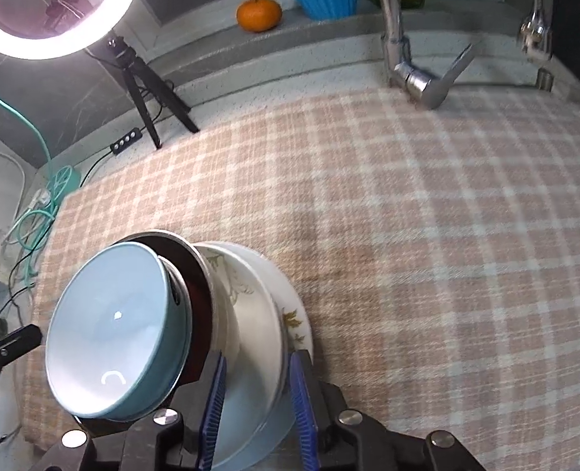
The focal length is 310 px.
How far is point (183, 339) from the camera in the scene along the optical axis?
0.464 feet

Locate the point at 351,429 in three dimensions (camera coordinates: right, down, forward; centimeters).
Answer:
(1.7, 5.0, 6.8)

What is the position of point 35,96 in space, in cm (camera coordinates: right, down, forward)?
(-49.1, -31.0, 41.3)

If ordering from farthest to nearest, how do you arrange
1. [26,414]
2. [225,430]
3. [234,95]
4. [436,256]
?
[234,95], [26,414], [436,256], [225,430]

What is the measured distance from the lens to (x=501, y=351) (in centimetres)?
18.7

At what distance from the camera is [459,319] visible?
208 mm

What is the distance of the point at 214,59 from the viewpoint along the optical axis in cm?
45.1

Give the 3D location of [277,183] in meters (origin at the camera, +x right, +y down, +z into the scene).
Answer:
(-0.013, -0.054, 0.316)

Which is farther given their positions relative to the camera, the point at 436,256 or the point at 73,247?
the point at 73,247

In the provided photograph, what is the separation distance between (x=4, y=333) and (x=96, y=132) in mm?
463

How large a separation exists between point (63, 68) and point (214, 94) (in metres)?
0.298

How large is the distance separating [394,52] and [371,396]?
1.190 ft

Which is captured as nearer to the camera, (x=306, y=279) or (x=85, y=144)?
(x=306, y=279)

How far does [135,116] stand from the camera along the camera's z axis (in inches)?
20.17

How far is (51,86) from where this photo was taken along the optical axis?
16.11 inches

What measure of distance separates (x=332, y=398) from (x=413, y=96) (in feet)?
1.133

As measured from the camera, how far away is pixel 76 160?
57.2cm

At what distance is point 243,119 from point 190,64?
0.190m

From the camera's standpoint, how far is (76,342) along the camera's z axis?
15.4 cm

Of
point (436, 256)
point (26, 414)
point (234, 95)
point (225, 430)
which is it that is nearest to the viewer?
point (225, 430)

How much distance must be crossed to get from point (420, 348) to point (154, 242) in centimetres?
20.6

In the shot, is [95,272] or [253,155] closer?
[95,272]

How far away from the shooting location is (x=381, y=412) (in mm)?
191
